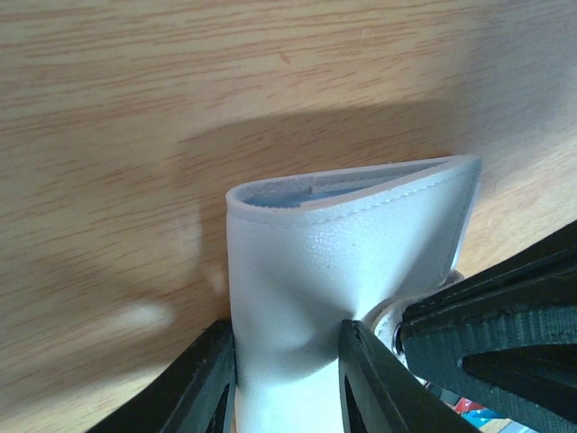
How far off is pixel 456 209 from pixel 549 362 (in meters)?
0.047

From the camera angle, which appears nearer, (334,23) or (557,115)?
(334,23)

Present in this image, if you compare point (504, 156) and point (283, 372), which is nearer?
point (283, 372)

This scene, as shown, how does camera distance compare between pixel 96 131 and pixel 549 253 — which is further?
pixel 549 253

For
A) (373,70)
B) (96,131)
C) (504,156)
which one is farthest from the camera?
(504,156)

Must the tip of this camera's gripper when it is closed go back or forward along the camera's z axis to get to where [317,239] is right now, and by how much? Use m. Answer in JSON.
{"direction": "back", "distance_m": 0.022}

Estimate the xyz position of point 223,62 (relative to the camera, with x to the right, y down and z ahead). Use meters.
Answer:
(-0.012, -0.029, 0.067)

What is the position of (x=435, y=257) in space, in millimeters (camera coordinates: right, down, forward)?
(45, 13, 105)

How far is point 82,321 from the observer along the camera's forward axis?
0.248 ft

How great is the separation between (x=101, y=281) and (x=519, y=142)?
13.9 cm

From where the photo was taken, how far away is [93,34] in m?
0.056

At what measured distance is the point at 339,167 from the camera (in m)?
0.091

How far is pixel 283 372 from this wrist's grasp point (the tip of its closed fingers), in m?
0.010

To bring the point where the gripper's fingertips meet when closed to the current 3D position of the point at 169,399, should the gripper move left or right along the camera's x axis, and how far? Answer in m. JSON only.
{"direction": "left", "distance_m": 0.020}

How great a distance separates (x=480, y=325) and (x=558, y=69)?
3.72 inches

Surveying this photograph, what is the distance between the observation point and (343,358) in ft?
0.292

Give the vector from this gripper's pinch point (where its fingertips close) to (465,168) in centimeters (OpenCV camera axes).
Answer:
(4.9, -4.6, 0.1)

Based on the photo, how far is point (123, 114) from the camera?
0.205 ft

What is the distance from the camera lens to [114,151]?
6.4cm

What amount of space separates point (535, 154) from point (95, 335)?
0.157 metres

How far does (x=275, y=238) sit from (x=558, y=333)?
0.062 m

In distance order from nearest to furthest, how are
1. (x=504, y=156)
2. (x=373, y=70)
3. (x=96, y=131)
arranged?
(x=96, y=131) → (x=373, y=70) → (x=504, y=156)

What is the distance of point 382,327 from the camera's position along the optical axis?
0.097 m

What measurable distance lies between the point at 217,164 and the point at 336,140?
0.100 ft

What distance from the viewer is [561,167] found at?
0.485 ft

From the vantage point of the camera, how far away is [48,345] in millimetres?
74

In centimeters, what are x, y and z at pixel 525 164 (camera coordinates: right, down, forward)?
(9.1, -1.9, 13.3)
